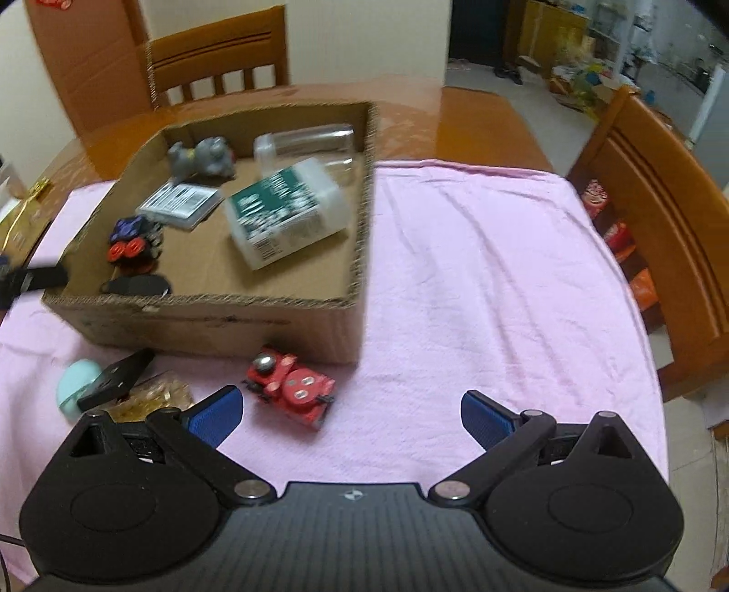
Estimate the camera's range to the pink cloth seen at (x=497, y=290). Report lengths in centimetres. Approx. 25.7 cm
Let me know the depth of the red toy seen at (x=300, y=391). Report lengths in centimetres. Approx. 17.8 cm
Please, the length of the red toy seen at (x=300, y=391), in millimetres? Approx. 50 mm
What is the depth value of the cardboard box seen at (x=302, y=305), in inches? Approx. 6.5 in
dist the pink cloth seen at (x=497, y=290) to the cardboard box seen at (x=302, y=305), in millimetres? Approx. 168 mm
